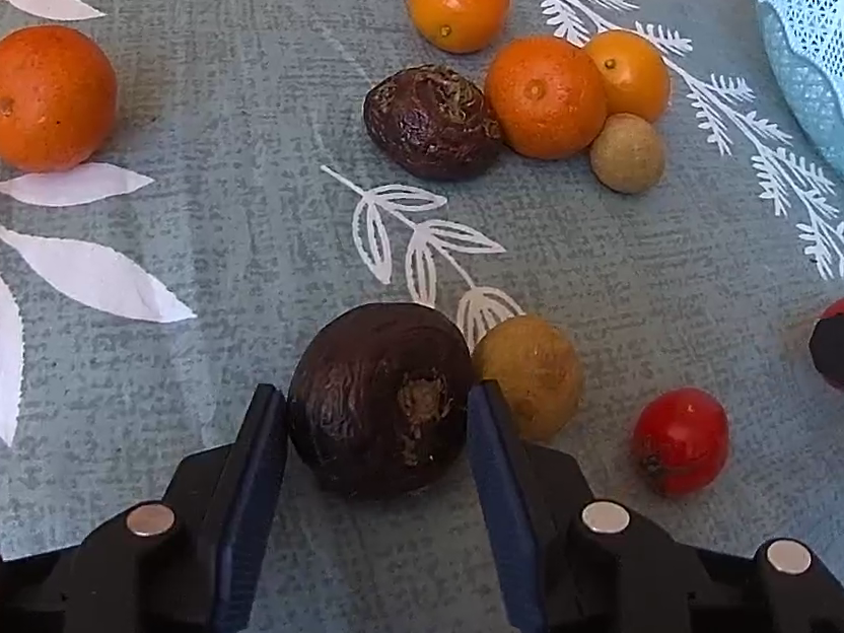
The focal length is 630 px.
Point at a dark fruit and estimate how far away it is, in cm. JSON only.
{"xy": [382, 399], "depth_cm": 11.3}
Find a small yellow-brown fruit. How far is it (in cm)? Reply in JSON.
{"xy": [530, 376], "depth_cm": 13.0}
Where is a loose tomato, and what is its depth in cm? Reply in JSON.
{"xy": [682, 442], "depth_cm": 12.8}
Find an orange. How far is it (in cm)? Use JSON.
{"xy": [45, 97], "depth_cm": 13.3}
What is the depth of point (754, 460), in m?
0.149
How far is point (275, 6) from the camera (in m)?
0.214
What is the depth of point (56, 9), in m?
0.189
